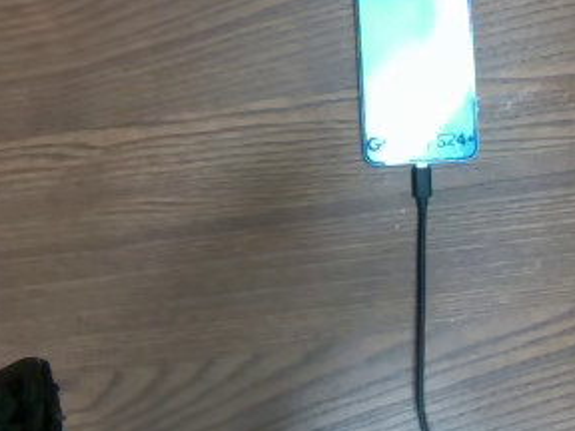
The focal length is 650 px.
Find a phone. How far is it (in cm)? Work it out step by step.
Pixel: (414, 42)
Edge pixels: (357, 47), (471, 41)
Size in pixels = √((471 − 357)² + (47 − 41)²) = 114 px
Actual size ≈ 7.5 cm
Distance from the camera = focal length × actual size / size in pixels = 650 × 7.5 / 114 = 42.8 cm
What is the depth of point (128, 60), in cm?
42.6
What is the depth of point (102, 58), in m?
0.42
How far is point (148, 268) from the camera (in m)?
0.43
